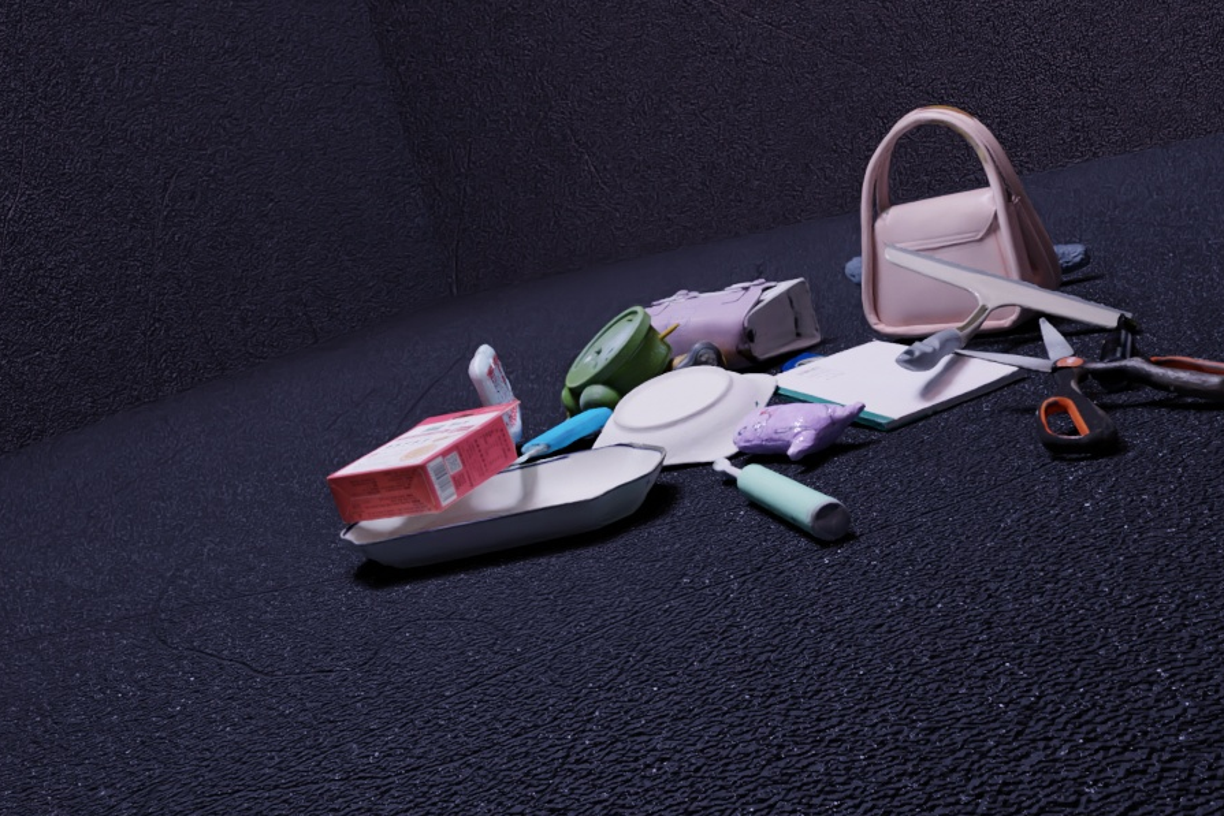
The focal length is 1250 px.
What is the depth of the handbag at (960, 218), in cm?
128.9
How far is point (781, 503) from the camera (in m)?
0.865
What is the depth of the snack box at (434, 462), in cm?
102.3
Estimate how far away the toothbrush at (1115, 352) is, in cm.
103.5
